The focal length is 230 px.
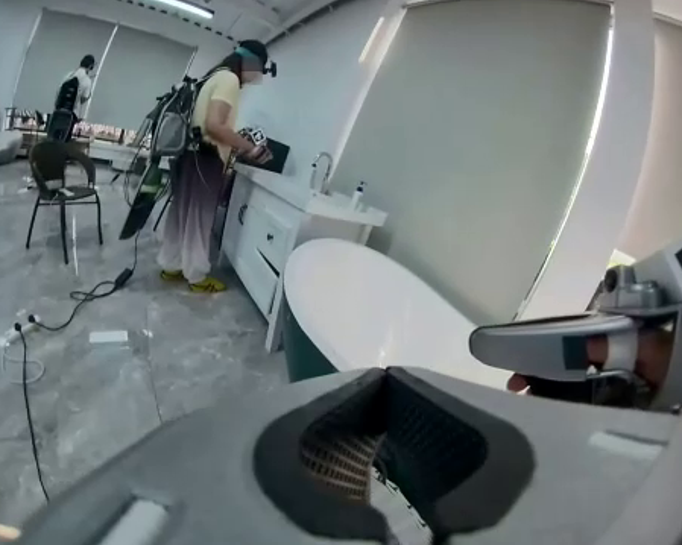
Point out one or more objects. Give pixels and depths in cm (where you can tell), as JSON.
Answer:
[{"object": "chair", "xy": [61, 185]}, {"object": "white bathtub", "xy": [356, 299], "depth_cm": 80.9}, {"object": "white vanity", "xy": [274, 216], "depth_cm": 107.2}]

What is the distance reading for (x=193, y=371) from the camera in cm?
92.8

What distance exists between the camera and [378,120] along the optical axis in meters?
1.39

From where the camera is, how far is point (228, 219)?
1.60m

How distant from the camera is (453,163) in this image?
3.373ft

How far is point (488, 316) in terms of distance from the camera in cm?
94.8

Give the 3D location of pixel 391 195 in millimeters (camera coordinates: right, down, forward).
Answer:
(300, -480, 1334)

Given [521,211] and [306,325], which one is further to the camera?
[521,211]

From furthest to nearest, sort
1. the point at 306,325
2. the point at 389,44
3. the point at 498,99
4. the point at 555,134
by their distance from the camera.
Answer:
the point at 389,44 > the point at 498,99 > the point at 555,134 > the point at 306,325

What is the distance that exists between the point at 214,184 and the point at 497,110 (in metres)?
1.55

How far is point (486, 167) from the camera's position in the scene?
35.51 inches

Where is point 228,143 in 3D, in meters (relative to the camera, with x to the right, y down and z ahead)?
(-0.596, -0.638, 1.039)

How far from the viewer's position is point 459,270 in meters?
1.05

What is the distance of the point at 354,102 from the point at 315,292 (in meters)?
1.59

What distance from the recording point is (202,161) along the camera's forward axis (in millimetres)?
1045

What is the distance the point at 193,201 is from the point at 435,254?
1.32m

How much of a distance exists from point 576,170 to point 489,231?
1.626 ft

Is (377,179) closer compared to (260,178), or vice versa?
(260,178)
